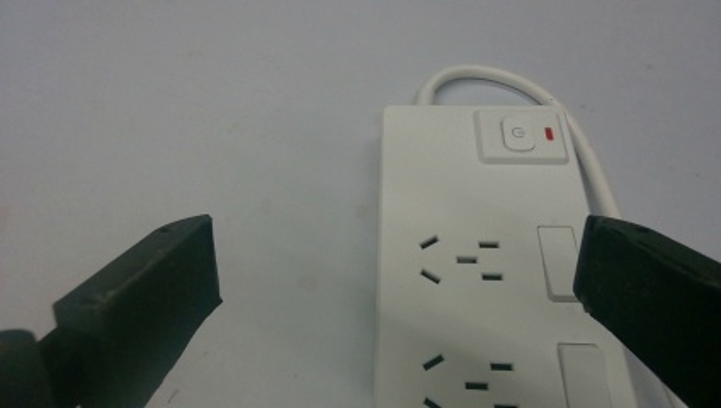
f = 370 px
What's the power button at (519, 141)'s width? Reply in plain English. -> About 0.5 inches, judging by the image.
